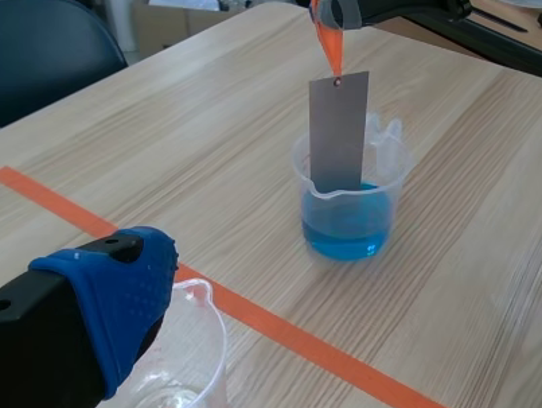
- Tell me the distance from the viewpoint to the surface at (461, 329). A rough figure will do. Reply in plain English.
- The camera sees the surface at (461, 329) at a depth of 38 cm.
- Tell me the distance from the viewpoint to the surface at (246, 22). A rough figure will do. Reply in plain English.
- The camera sees the surface at (246, 22) at a depth of 83 cm.
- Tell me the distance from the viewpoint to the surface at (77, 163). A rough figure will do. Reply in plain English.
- The camera sees the surface at (77, 163) at a depth of 55 cm.
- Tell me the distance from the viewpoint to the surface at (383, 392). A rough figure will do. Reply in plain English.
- The camera sees the surface at (383, 392) at a depth of 34 cm.
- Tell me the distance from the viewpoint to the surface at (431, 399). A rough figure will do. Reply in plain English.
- The camera sees the surface at (431, 399) at a depth of 34 cm.
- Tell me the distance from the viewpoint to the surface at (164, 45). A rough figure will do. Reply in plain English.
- The camera sees the surface at (164, 45) at a depth of 216 cm.
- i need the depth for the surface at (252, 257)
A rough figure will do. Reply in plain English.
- From the lens, the surface at (252, 257) is about 45 cm away.
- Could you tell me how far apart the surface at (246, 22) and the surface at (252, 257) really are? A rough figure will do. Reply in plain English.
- The distance of the surface at (246, 22) from the surface at (252, 257) is about 49 cm.
